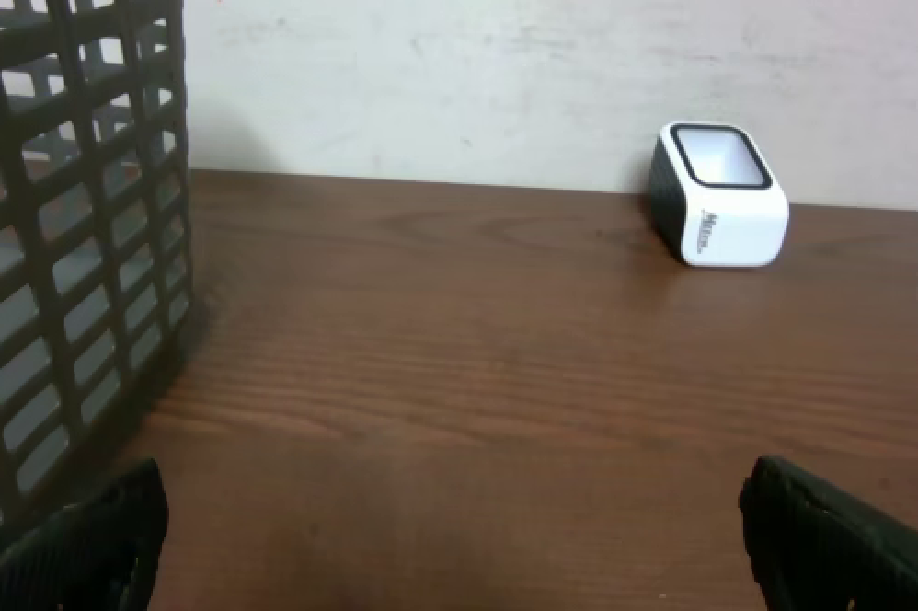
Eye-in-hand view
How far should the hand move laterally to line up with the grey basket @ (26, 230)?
Left 140 mm.

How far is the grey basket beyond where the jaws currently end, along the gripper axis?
113 mm.

